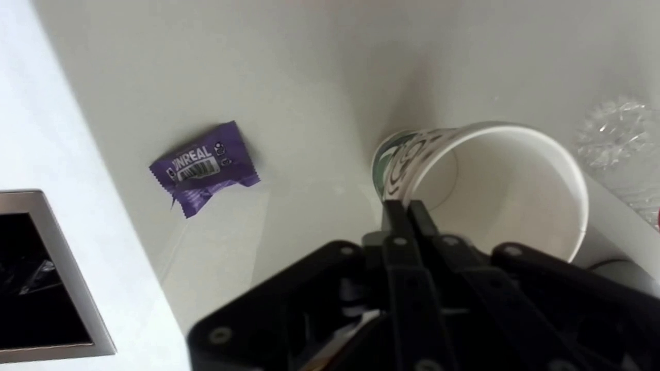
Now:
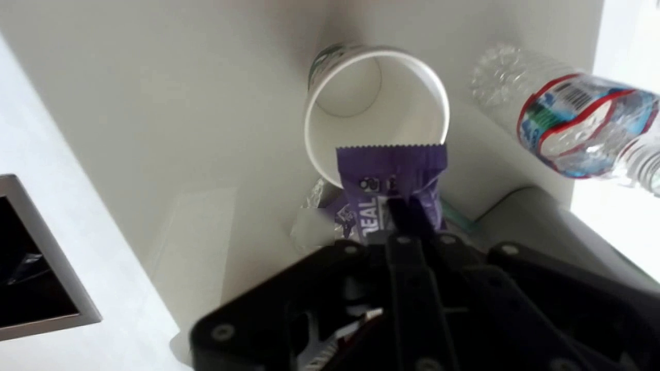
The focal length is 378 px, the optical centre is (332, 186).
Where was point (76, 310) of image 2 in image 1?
[89, 339]
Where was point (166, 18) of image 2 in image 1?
[236, 33]
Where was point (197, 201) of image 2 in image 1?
[238, 238]
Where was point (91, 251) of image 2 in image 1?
[113, 279]
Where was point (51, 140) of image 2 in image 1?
[86, 157]
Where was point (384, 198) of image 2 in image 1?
moved
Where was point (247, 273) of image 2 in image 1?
hidden
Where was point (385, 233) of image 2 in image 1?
on the gripper
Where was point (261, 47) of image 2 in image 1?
[341, 75]
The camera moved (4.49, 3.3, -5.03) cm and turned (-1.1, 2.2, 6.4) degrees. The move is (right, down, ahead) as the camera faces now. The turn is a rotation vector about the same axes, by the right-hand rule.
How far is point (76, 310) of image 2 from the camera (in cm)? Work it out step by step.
In image 1: (89, 339)
Lens distortion: small
Without the rotation = (89, 339) rotated by (1.1, -2.2, -6.4) degrees = (89, 362)
Parallax in y = 362 − 310 = 52 px
Pixels from centre = 362 − 186 = 176 px
Depth = (focal length × move down − pixels from centre × move ahead) / parallax = (378 × 3.3 − 176 × (-5.03)) / 52 = (1247.4 − (-885.28)) / 52 = 2132.68 / 52 = 41.0 cm
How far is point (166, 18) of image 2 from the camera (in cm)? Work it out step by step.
In image 1: (236, 33)
Lens distortion: small
Without the rotation = (236, 33) rotated by (1.1, -2.2, -6.4) degrees = (202, 35)
Parallax in x = 202 − 166 = 36 px
Pixels from centre = 202 − 332 = -130 px
Depth = (focal length × move right − pixels from centre × move ahead) / parallax = (378 × 4.49 − (-130) × (-5.03)) / 36 = (1697.22 − 653.9) / 36 = 1043.32 / 36 = 29.0 cm
